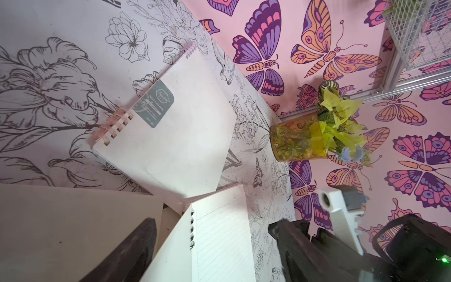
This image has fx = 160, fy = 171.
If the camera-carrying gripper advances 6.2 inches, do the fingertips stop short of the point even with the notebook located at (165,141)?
No.

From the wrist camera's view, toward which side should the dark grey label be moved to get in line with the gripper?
Right.

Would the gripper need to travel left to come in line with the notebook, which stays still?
Yes.

